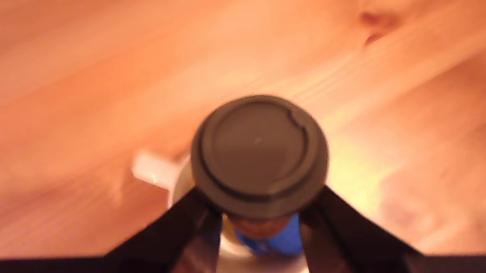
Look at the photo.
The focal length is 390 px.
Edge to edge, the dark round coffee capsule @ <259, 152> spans 1.2 in.
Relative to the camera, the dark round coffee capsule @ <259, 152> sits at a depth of 3.4 in.
